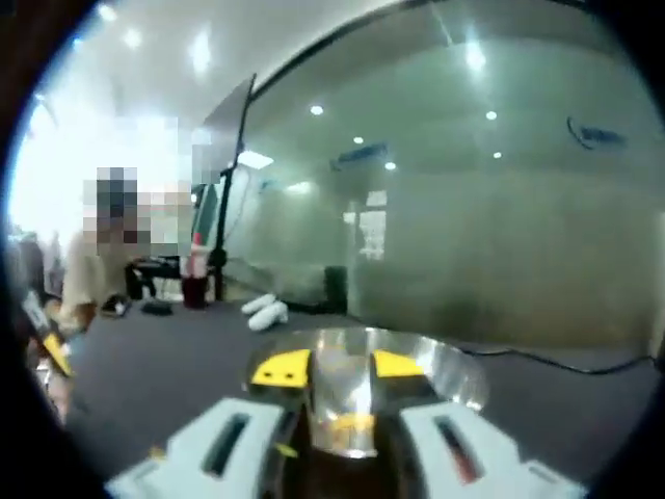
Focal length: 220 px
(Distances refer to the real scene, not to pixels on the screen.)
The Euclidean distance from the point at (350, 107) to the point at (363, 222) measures 19.5 inches.
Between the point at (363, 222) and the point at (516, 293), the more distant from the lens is the point at (363, 222).
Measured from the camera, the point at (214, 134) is 27.0 inches away.
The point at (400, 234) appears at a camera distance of 23.7 inches.
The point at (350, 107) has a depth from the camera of 29.2 inches.
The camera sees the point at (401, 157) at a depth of 23.6 inches.
